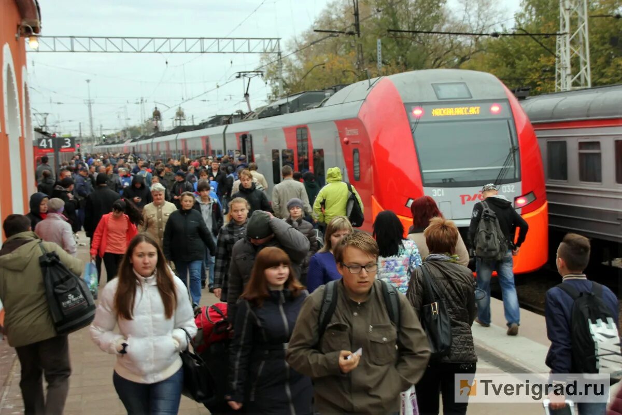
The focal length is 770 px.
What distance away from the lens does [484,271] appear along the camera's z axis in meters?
8.35

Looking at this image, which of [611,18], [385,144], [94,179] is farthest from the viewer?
[611,18]

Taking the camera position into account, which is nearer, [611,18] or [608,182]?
[608,182]

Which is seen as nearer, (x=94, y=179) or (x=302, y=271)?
(x=302, y=271)

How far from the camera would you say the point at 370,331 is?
3.62 metres

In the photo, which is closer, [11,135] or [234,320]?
[234,320]

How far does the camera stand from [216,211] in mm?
10586

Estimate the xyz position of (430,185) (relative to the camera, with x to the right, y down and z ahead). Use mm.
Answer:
(1740, -320, 11141)

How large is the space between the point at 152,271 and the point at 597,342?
2.56 metres

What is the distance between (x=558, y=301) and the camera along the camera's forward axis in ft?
14.2

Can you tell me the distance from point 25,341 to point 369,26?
4849 cm

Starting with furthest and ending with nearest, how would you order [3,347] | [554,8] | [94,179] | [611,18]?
[554,8] → [611,18] → [94,179] → [3,347]

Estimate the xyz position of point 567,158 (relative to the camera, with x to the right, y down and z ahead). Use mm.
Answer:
(4433, -845, 13258)

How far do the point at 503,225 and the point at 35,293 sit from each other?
4.94 metres

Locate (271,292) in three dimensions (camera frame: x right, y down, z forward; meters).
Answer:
(-0.23, 0.48, 4.36)

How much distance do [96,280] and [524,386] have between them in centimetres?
377

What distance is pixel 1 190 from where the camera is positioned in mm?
10430

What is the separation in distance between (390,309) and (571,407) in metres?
1.42

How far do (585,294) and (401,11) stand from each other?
154ft

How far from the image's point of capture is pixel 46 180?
14.6m

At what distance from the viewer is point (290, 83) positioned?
60.2 metres

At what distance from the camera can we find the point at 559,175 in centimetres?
1369

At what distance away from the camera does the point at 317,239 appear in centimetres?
738
